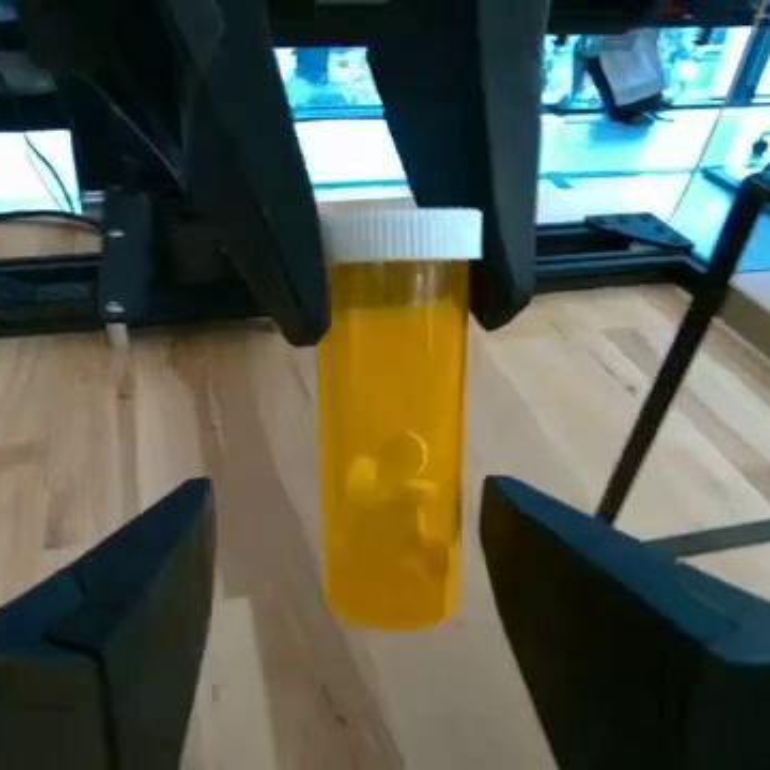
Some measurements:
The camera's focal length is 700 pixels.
Input: Determine how far the end effector tips are from the yellow bottle. I need it in metres. A rough figure will do. Return JSON.
Output: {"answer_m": 0.02}
